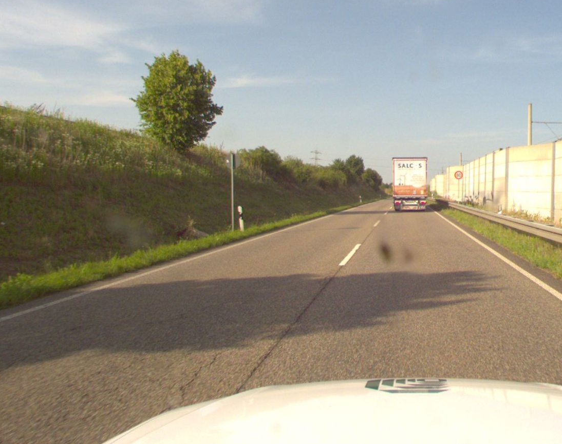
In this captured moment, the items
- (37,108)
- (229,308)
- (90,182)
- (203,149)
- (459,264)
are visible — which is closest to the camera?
(229,308)

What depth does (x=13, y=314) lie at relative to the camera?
7334 millimetres

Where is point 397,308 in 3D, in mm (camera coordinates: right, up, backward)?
(1556, -1121, -6422)

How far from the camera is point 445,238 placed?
51.1ft

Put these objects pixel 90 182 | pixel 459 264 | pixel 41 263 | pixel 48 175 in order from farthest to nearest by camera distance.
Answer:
pixel 90 182 > pixel 48 175 > pixel 41 263 > pixel 459 264

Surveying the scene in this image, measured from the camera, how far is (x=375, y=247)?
1360 centimetres

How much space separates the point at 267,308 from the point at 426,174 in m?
29.7

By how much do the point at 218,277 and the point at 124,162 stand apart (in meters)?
14.4

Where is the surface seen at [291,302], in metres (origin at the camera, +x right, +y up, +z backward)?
(0.22, -1.11, -7.22)

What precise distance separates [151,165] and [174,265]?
14.1 metres

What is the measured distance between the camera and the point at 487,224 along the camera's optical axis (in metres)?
19.5

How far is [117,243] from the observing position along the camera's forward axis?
51.6ft

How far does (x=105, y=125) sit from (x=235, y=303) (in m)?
22.2

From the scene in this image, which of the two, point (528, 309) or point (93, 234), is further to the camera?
point (93, 234)

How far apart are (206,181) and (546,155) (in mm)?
20197

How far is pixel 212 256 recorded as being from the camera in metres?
12.9

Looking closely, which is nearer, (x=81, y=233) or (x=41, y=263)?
(x=41, y=263)

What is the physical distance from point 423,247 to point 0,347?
986cm

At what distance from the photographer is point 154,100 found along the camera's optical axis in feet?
102

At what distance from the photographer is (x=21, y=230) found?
13476mm

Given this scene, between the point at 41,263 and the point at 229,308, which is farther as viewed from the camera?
the point at 41,263

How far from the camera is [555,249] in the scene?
33.7 feet

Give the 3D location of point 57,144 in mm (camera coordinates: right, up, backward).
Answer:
(-7778, 2860, -20567)
